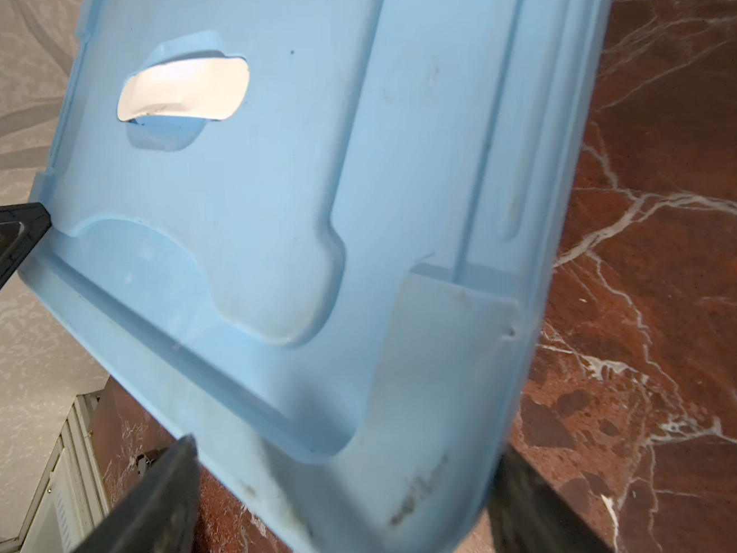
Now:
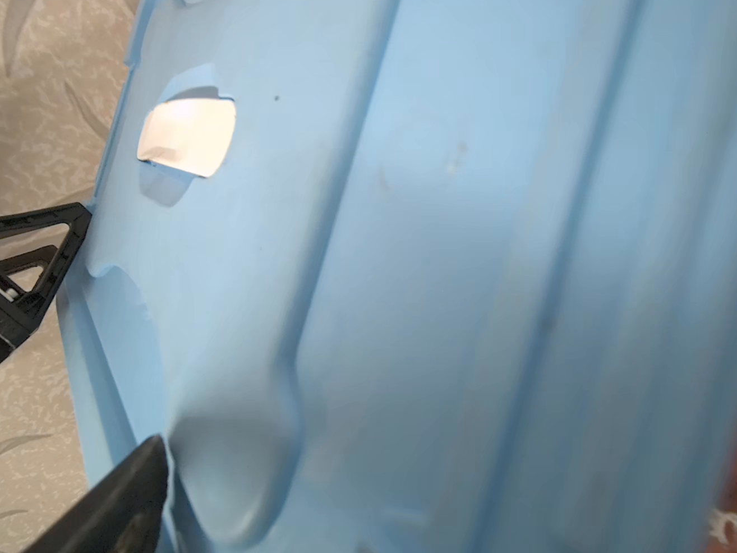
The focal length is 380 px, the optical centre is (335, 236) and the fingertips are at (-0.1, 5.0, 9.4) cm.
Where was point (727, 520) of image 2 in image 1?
[603, 365]
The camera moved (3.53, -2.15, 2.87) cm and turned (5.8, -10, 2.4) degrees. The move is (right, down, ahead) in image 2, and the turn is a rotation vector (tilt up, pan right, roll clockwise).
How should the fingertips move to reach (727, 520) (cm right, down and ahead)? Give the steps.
Match in image 1: (603, 365)
Lens distortion: small
With the camera's turn undone = (603, 365) rotated by (-5.8, 10, -2.4) degrees = (741, 420)
Disparity in y = 420 − 520 = -100 px
Pixels from centre = 420 − 236 = 184 px
Depth = (focal length × move down − pixels from centre × move ahead) / disparity = (380 × (-2.15) − 184 × 2.87) / (-100) = (-817 − 528.08) / (-100) = -1345.08 / (-100) = 13.5 cm
Right of the camera ≈ 14.0 cm
Down from the camera ≈ 9.5 cm
From the fingertips = (right, down, depth) − fingertips = (14.0, 9.5, 13.5) − (-0.1, 5.0, 9.4) = (14.1, 4.5, 4.1) cm
Between the fingers? no
